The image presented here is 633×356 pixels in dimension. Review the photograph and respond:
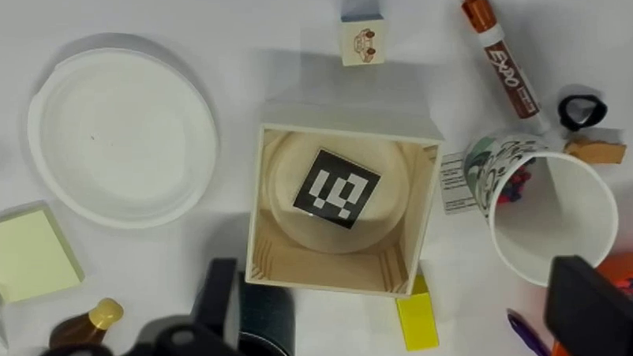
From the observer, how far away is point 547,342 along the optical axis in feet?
1.822

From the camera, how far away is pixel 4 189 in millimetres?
488

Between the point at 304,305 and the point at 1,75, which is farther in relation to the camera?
the point at 304,305

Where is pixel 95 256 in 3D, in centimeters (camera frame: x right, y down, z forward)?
(-20.0, 7.2, 51.3)

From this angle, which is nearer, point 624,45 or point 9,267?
point 624,45

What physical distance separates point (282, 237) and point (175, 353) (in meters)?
0.393

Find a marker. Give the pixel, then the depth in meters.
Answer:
(503, 61), 0.432 meters

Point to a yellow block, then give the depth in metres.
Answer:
(417, 321), 0.514 metres

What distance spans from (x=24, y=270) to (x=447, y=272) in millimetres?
381

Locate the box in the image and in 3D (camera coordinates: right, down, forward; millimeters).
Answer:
[351,119], at (25, -43, 431)

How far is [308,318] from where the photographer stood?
1.782 ft

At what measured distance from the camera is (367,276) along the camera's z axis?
1.576 ft

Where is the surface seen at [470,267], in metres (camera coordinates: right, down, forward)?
(0.137, 0.080, 0.523)

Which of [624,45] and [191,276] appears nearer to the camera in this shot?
[624,45]

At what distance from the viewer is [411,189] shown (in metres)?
0.478

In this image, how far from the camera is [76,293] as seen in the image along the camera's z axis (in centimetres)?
52.8

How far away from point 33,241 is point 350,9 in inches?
13.08

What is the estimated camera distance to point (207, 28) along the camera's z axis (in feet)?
1.438

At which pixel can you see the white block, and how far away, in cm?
(364, 42), 41.4 cm

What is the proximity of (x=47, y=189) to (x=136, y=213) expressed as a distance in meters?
0.081

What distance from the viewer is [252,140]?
1.550ft
